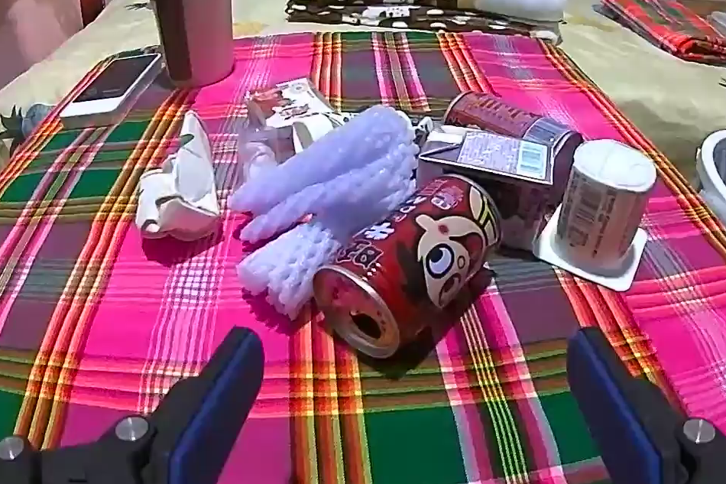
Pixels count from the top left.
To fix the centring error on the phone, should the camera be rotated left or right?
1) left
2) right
1) left
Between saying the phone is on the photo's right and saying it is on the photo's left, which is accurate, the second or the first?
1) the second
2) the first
1) the second
